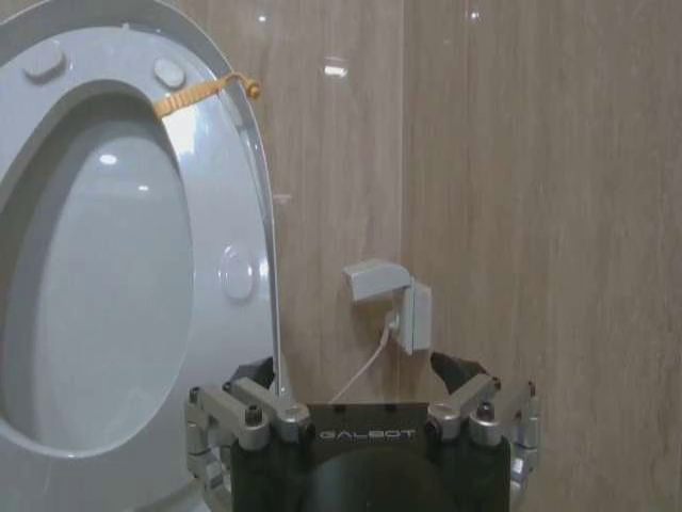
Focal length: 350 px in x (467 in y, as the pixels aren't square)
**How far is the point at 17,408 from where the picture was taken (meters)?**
From where the picture was taken, the point at 17,408 is about 0.360m away.

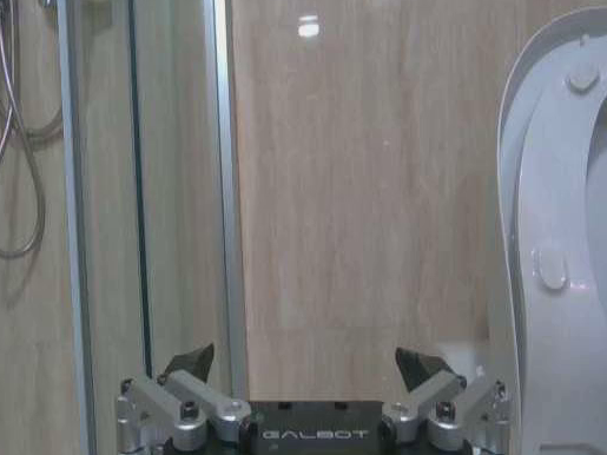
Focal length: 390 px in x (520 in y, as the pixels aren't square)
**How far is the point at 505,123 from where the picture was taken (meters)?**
From where the picture was taken, the point at 505,123 is about 0.528m away.

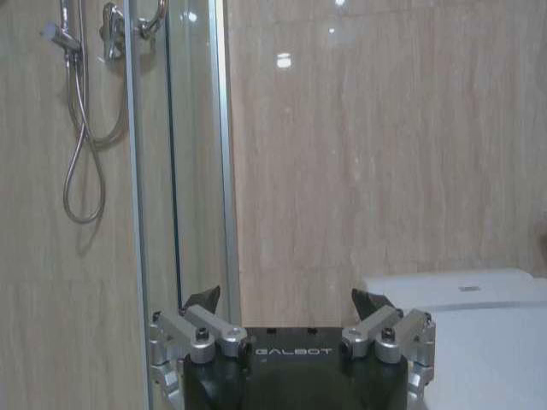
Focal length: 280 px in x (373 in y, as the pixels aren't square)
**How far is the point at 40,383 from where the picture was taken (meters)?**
From where the picture was taken, the point at 40,383 is about 0.943m away.

